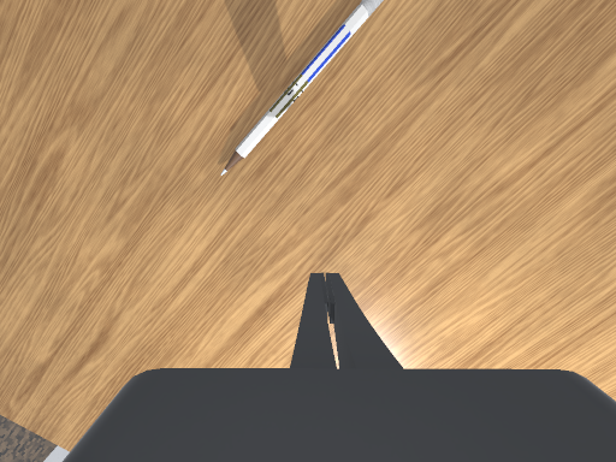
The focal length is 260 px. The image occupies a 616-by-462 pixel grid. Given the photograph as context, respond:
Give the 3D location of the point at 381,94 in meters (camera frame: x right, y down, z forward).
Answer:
(0.048, -0.088, 0.167)

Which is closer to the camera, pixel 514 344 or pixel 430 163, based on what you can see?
pixel 430 163

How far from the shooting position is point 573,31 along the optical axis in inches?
6.06

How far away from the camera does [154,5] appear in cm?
15.7

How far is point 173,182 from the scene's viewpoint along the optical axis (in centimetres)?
18.9

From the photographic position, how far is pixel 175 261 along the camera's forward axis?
0.208m

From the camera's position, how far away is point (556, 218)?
187 mm

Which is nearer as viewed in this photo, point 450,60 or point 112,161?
point 450,60

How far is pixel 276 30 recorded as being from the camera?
0.520 ft

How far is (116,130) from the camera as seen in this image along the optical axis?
17.9 cm

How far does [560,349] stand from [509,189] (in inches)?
6.08

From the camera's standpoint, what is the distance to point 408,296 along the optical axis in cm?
21.0

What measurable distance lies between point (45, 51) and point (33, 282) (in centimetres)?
17.8

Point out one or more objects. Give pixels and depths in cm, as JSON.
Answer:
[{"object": "pencil", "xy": [303, 80], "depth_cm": 15.9}]

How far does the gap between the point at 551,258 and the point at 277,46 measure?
248mm

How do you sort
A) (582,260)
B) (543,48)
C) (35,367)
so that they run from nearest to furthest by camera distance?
(543,48), (582,260), (35,367)

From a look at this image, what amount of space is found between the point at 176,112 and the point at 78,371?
0.850ft

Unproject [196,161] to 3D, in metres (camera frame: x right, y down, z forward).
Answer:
(-0.079, -0.049, 0.184)
